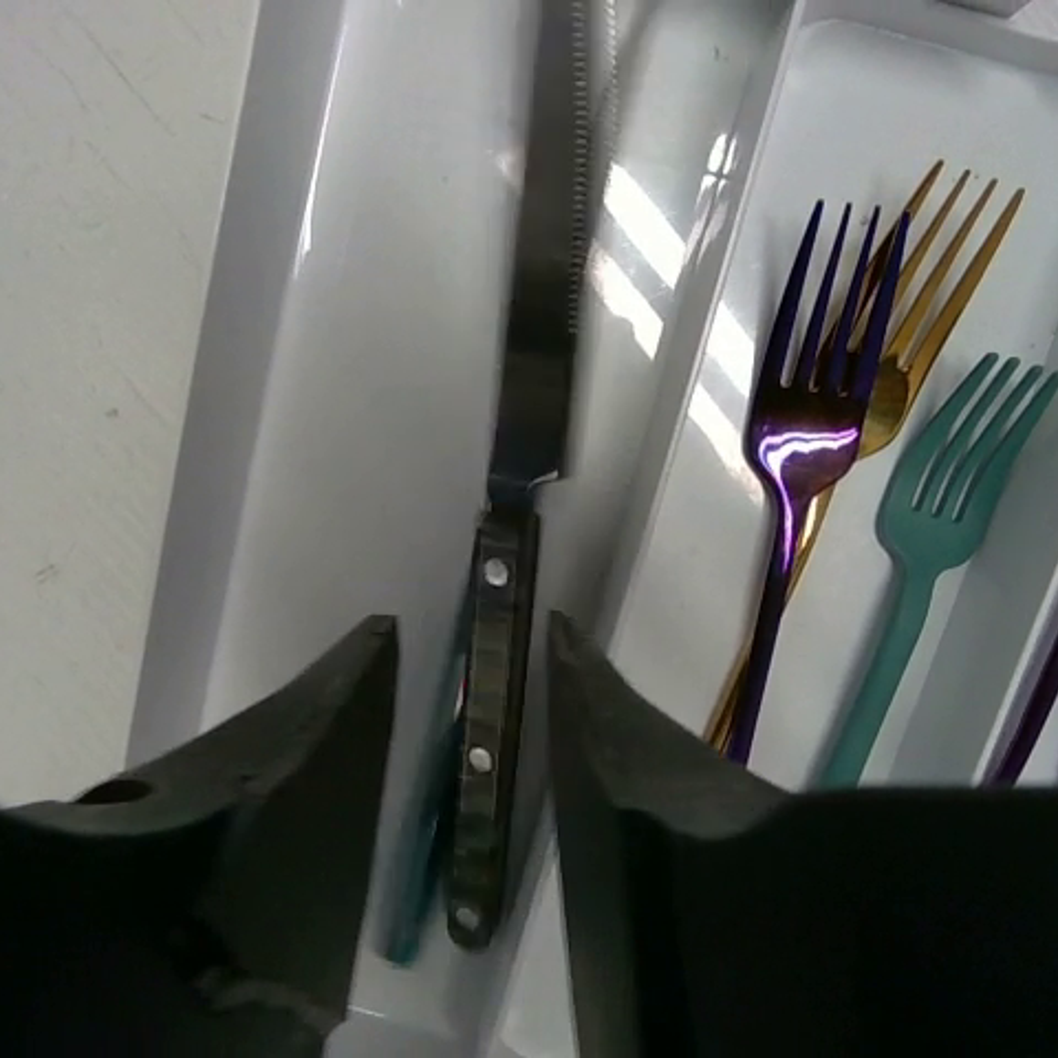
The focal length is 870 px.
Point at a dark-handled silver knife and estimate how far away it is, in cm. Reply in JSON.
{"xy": [563, 177], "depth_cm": 18.2}
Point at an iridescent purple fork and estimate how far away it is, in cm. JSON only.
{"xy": [807, 408], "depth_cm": 18.7}
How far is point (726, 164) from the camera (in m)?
0.184
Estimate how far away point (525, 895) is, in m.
0.219
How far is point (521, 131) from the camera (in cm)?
18.7
